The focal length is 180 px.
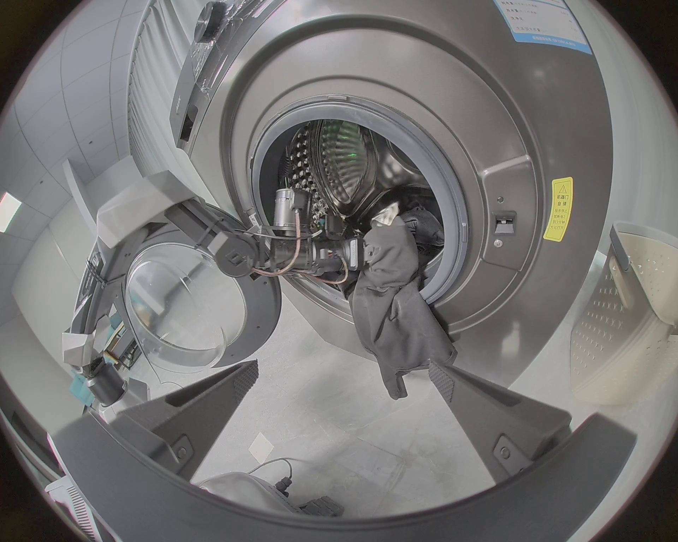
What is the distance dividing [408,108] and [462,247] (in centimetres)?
13.3

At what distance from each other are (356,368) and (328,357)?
12.5 centimetres

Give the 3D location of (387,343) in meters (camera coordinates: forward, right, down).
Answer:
(0.281, 0.079, 0.118)

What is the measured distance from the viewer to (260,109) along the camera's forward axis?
164mm

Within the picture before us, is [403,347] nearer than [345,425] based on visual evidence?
Yes

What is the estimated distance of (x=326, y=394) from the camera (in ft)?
1.732

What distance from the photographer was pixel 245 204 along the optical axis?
1.047 ft

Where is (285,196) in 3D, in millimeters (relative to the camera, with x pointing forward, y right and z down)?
(229, -73, -100)

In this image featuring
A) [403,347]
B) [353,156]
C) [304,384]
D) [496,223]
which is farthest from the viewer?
[304,384]

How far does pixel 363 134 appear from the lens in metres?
0.378

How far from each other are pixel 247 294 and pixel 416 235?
384 mm

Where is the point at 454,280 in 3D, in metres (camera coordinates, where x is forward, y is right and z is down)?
(0.193, 0.134, 0.012)

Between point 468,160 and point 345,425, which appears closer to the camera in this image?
point 468,160

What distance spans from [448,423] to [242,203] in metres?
0.688

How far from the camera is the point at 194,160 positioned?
11.52 inches

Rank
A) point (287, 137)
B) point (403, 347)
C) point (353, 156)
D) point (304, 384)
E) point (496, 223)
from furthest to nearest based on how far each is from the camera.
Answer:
point (304, 384) > point (353, 156) > point (403, 347) > point (287, 137) > point (496, 223)

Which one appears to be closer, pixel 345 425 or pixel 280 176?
pixel 280 176

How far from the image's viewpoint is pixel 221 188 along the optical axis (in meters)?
0.315

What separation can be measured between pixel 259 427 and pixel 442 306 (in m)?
0.718

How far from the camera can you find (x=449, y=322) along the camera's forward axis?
0.248 metres

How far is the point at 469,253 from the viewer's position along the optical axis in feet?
0.529

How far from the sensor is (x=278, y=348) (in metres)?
0.776

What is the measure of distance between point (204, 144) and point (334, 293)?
385mm
